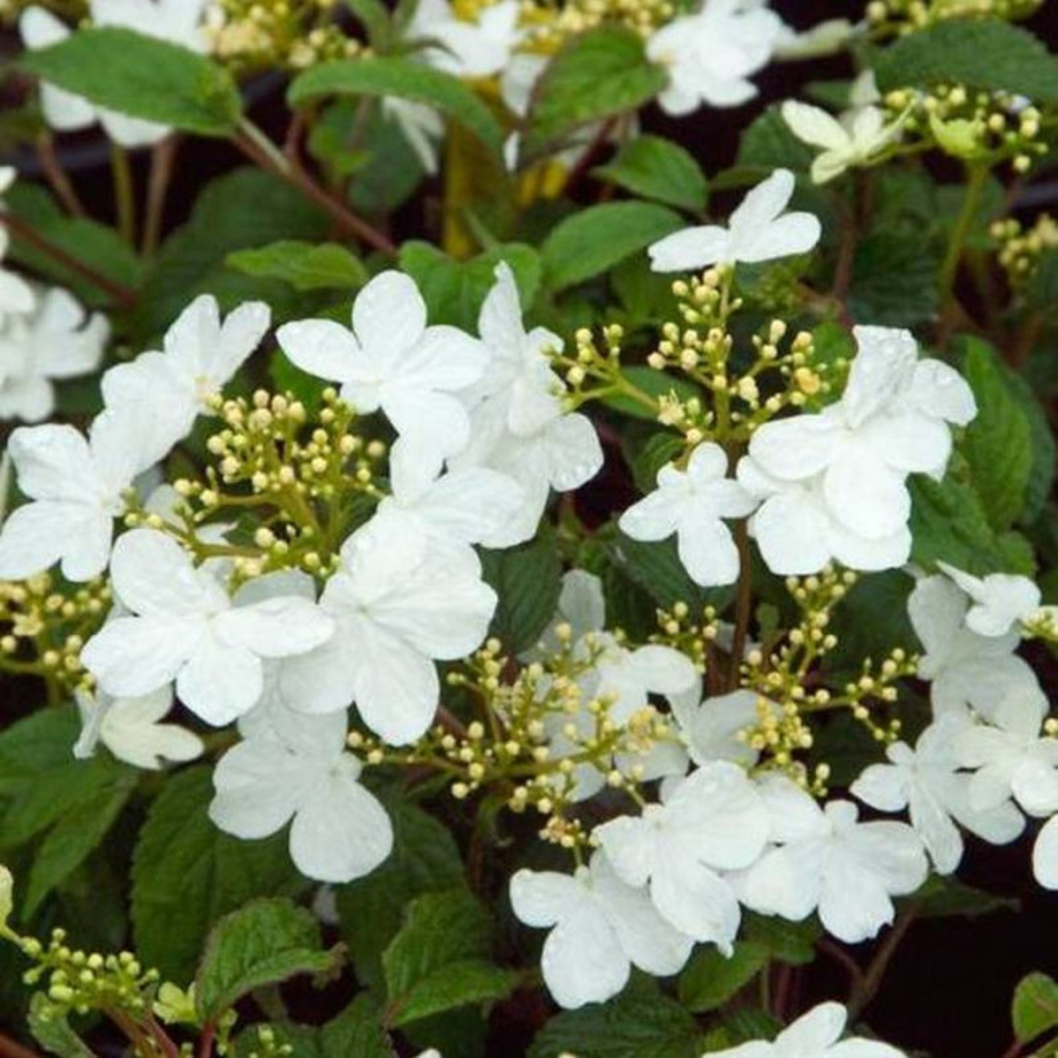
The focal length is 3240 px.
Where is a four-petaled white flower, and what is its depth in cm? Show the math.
Location: (191, 632)
Opposite edges: (108, 622), (323, 642)
Size in the image = sqrt((323 - 108)**2 + (642 - 622)**2) = 216 px
Actual size ~ 2.7 cm
Depth = focal length * actual size / size in the image = 3240 * 2.7 / 216 = 40.5 cm
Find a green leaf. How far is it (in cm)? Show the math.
Location: (141, 79)
Opposite edges: (26, 52), (241, 108)
Size in the image = sqrt((241 - 26)**2 + (108 - 52)**2) = 222 px
Actual size ~ 3.7 cm
Depth = focal length * actual size / size in the image = 3240 * 3.7 / 222 = 54.0 cm
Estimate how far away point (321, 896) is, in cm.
48.4
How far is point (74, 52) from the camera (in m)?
0.555
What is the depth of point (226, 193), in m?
0.612
